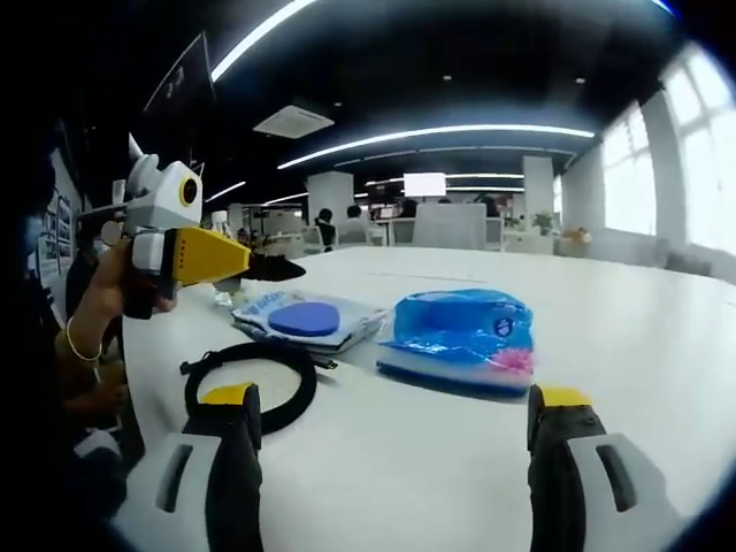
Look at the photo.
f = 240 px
the point at (x=361, y=388) camera distance: 7.7 inches
the point at (x=388, y=436) camera distance: 5.7 inches
the point at (x=516, y=389) camera distance: 6.8 inches
the point at (x=480, y=392) camera distance: 7.2 inches
the point at (x=288, y=431) camera distance: 5.5 inches
the point at (x=391, y=368) camera distance: 8.7 inches
